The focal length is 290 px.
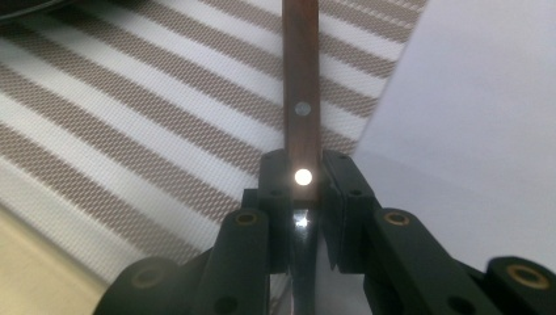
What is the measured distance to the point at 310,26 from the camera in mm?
95

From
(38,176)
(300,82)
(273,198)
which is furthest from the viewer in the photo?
(38,176)

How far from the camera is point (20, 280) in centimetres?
10.1

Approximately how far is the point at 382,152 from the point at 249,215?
70mm

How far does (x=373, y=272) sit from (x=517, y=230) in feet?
0.240

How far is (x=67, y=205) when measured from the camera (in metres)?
0.113

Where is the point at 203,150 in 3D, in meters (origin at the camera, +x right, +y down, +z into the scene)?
(-0.031, -0.003, 0.119)

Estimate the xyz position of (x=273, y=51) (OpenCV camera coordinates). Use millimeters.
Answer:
(-2, -50, 134)

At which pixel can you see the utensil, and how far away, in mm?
[302,85], 92 mm

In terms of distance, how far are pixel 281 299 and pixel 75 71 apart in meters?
0.137

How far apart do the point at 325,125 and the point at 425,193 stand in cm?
4.7

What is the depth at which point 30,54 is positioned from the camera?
13.9 centimetres

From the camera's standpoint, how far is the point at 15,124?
126 mm

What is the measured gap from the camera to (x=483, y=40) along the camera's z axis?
132 millimetres

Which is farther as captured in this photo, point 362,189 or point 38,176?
point 38,176

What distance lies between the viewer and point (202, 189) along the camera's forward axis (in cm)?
11.3

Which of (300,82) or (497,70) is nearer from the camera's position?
(300,82)

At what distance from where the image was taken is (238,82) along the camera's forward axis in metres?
0.129
